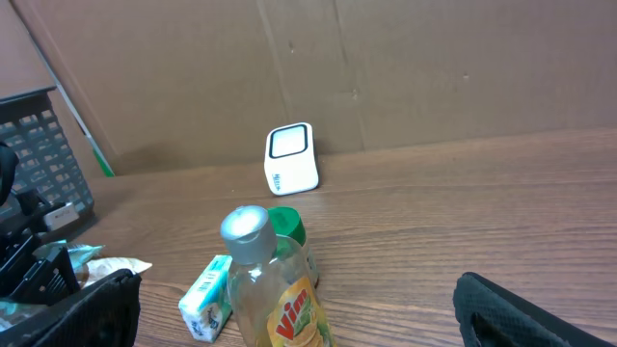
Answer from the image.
Straight-line range from the fingertips to the bottle at x=280, y=314: 117 mm.
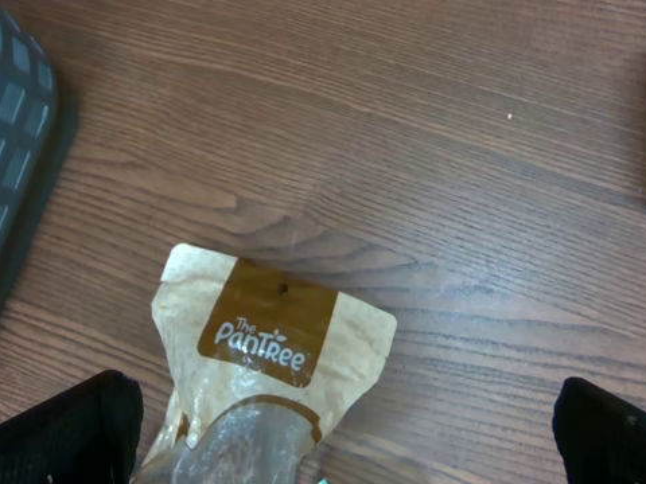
Straight-line range from the fingertips to the packet: 163 mm.
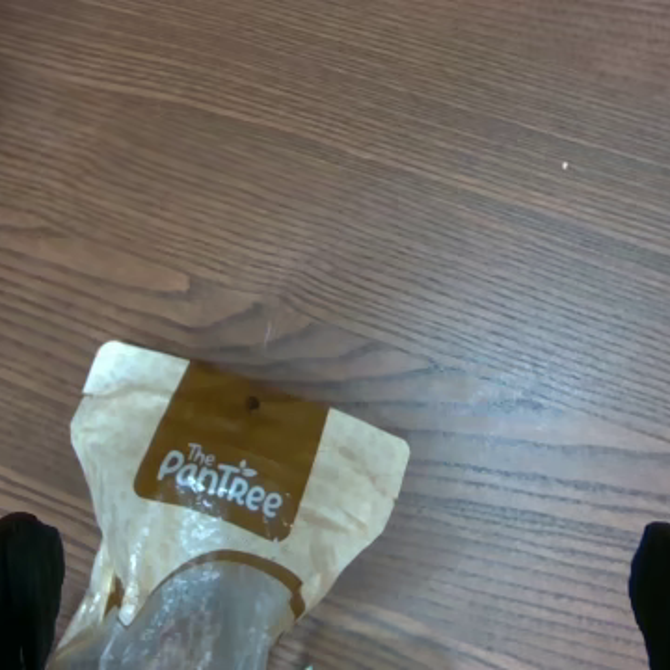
Straight-line range from the fingertips to the packet: 164 mm.
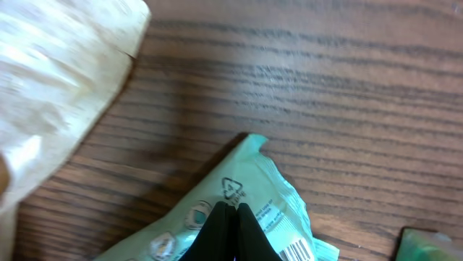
Straight-line range from the fingertips to the crinkled teal foil packet at x=244, y=180: 16 mm.
